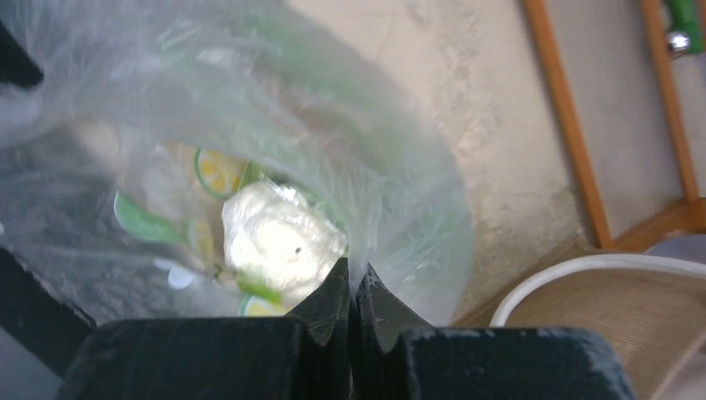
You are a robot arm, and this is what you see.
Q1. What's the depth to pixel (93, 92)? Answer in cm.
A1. 32.5 centimetres

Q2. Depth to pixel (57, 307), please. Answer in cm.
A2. 32.8 centimetres

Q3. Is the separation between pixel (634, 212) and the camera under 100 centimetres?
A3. yes

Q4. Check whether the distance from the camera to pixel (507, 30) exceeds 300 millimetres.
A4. yes

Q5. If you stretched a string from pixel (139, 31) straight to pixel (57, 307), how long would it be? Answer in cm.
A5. 26.5 centimetres

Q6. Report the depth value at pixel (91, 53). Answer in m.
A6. 0.321 metres

